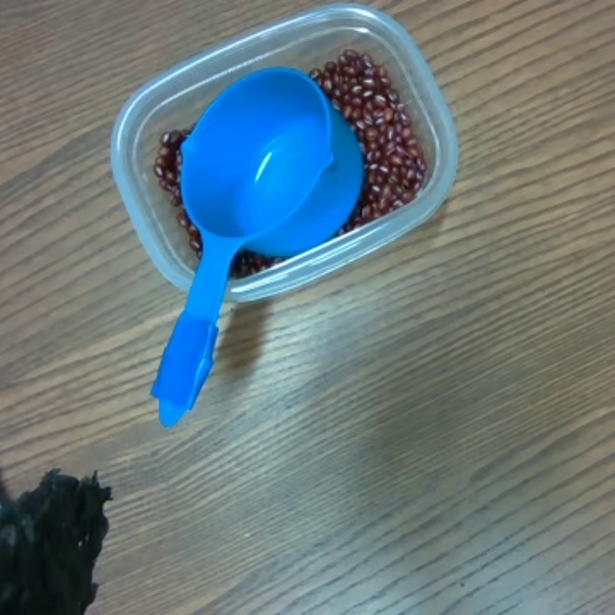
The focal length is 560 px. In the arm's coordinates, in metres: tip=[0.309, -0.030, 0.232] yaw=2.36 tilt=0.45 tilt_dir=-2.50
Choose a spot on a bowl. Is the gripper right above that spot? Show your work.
Bowl: at (303, 41)
Spot straight below the gripper: (350, 370)
Offset right in the image ≈ -0.026 m
Offset up in the image ≈ 0.169 m
Image right, in the arm's axes = (cos(yaw), sin(yaw)) = (cos(2.36), sin(2.36)) = (-0.710, 0.704)
Image up, in the arm's axes = (-sin(yaw), cos(yaw)) = (-0.704, -0.710)
Move = offset right · image right + offset up · image up = -0.026 · (-0.710, 0.704) + 0.169 · (-0.704, -0.710) = (-0.101, -0.138) m
New position = tip + move = (0.309, -0.030) + (-0.101, -0.138) = (0.208, -0.168) m
Distance to move = √((-0.101)² + (-0.138)²) = 0.171 m
Lined up (within 0.02 m)? 0.171 ≥ 0.02, so no
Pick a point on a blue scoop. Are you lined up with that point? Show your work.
Blue scoop: at (272, 169)
Spot straight below the gripper: (350, 370)
Offset right in the image ≈ -0.041 m
Offset up in the image ≈ 0.108 m
Image right, in the arm's axes = (cos(yaw), sin(yaw)) = (cos(2.36), sin(2.36)) = (-0.710, 0.704)
Image up, in the arm's axes = (-sin(yaw), cos(yaw)) = (-0.704, -0.710)
Move = offset right · image right + offset up · image up = -0.041 · (-0.710, 0.704) + 0.108 · (-0.704, -0.710) = (-0.047, -0.106) m
New position = tip + move = (0.309, -0.030) + (-0.047, -0.106) = (0.262, -0.136) m
Distance to move = √((-0.047)² + (-0.106)²) = 0.116 m
Lined up (within 0.02 m)? 0.116 ≥ 0.02, so no
